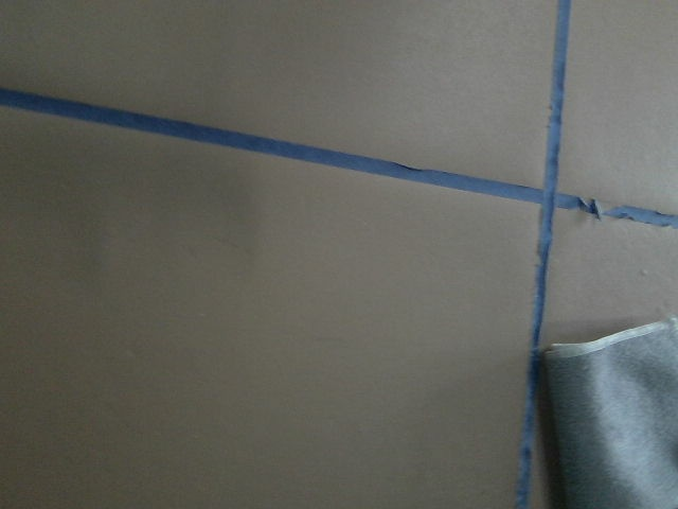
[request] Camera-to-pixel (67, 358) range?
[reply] Roughly 28.6 centimetres.
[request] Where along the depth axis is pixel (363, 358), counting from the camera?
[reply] About 31.7 centimetres.
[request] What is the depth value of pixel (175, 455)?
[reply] 29.5 centimetres or so.
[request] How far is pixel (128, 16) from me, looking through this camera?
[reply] About 29.6 centimetres from the camera.
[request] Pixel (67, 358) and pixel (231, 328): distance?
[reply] ~9.5 centimetres
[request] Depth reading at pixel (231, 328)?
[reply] 30.4 centimetres or so.
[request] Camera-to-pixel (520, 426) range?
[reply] Estimated at 33.3 centimetres.
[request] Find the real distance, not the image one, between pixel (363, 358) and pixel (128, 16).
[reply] It comes to 25.5 centimetres.
